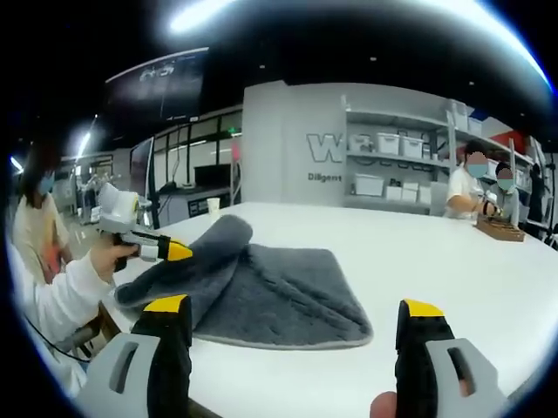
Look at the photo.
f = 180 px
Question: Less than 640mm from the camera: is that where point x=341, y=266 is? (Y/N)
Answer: Y

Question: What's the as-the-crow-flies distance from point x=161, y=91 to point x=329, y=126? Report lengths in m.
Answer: 2.600

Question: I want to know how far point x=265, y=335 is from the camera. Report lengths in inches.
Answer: 8.3

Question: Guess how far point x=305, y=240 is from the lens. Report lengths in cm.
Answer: 59.0

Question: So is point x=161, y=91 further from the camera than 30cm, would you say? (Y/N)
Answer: Y

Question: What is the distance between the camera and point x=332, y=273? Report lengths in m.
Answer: 0.379

